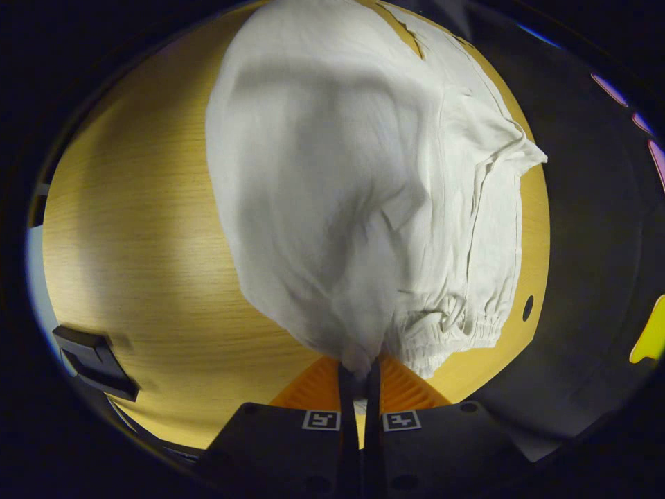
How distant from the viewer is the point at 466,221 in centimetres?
15.8

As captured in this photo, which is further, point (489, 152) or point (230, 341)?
point (489, 152)

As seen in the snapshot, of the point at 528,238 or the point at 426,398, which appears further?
the point at 528,238

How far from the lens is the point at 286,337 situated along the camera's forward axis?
0.132 m

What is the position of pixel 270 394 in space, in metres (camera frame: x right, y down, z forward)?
(-0.051, 0.122, 0.129)

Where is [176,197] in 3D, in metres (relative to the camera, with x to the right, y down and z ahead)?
(-0.091, -0.034, 0.102)

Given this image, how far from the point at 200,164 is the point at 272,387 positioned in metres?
0.173

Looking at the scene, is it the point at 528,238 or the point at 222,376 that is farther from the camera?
the point at 528,238

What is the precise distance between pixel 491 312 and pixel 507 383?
1.341ft

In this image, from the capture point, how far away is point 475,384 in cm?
22.8

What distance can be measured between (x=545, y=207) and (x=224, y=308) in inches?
21.25

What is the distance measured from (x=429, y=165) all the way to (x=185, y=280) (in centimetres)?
17.7

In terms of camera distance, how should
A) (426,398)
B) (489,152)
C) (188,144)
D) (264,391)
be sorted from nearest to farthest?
(426,398)
(188,144)
(264,391)
(489,152)

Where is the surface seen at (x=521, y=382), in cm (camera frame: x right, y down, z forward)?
(43.0, 35.8, 28.0)

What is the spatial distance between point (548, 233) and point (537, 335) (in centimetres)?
26.6

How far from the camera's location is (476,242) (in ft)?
0.542

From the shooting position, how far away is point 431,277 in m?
0.142

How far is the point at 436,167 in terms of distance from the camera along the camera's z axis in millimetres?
137

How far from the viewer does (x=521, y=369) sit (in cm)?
30.1

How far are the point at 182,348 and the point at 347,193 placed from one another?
0.502ft

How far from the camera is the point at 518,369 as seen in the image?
1.016 feet

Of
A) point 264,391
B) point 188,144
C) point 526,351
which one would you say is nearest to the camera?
point 188,144

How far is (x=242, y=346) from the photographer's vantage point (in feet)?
0.403
